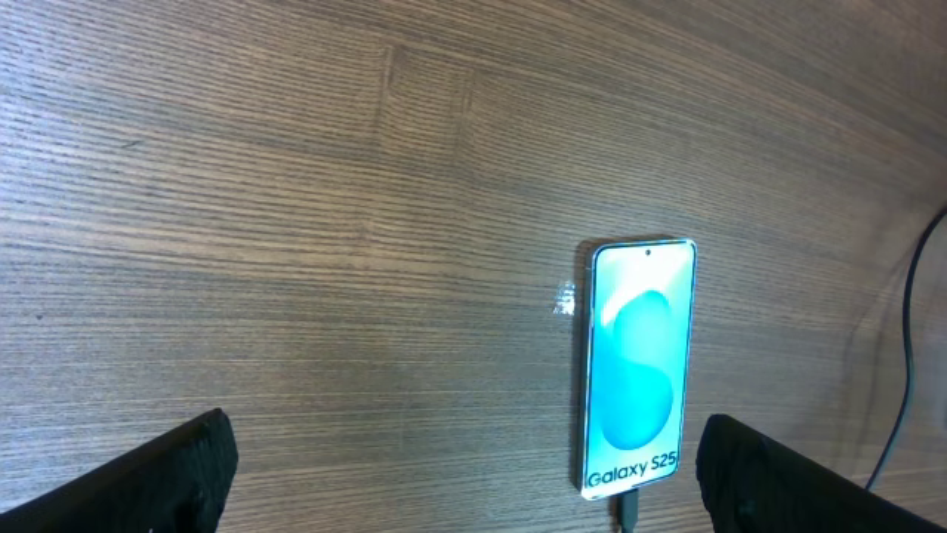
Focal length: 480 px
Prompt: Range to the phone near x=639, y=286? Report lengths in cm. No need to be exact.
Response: Maybe 26cm.

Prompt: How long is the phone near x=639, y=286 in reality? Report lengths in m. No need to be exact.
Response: It comes to about 0.14m.

